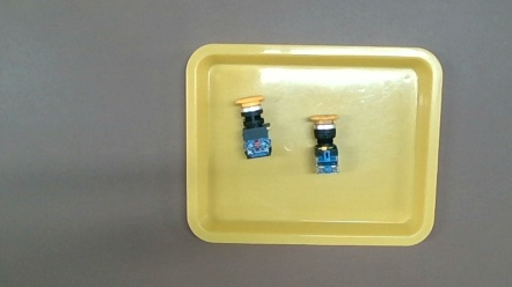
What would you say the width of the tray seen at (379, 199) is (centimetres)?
I'd put it at 33.2 centimetres.

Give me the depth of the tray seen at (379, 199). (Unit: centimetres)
The depth is 62.7 centimetres.

